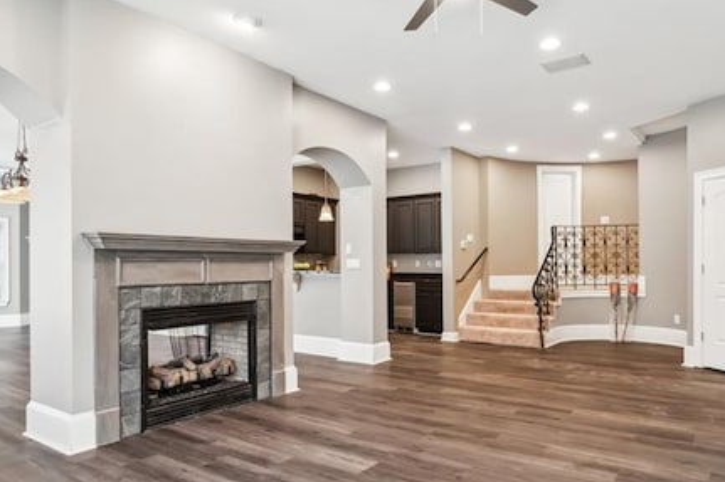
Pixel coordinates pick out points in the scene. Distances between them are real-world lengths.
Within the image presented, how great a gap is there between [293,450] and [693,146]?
558cm

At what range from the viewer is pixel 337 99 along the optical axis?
567cm

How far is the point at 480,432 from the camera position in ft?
11.3

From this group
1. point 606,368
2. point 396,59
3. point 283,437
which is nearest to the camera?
point 283,437

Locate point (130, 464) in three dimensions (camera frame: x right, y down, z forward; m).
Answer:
(-1.43, 1.39, 3.08)

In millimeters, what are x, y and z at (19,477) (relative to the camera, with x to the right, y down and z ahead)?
(-1988, 1390, 2944)

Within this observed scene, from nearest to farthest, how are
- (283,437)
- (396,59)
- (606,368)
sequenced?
(283,437), (396,59), (606,368)

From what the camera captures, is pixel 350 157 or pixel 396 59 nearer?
pixel 396 59

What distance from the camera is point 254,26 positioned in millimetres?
4011

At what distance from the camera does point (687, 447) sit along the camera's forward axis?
301 centimetres

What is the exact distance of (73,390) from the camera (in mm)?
3362

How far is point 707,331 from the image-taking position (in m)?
5.30

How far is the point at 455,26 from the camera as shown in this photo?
155 inches

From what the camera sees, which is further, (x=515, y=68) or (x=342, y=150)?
(x=342, y=150)

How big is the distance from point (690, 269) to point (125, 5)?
20.3ft

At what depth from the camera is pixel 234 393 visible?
4361 millimetres

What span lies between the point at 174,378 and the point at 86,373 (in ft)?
2.58

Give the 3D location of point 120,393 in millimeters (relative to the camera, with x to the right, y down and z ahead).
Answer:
(-1698, 1091, 3552)

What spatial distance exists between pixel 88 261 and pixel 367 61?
2832 mm

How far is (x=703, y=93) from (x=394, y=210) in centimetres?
528

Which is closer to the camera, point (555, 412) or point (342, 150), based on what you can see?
point (555, 412)

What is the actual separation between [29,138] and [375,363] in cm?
405

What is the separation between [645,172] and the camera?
24.5 feet
